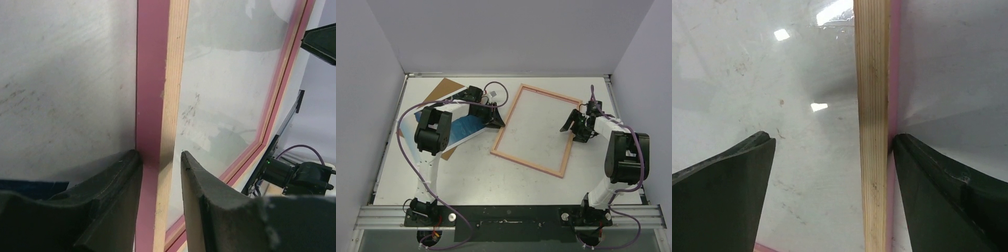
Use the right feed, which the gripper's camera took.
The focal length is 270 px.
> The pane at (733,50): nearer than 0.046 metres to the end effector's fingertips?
No
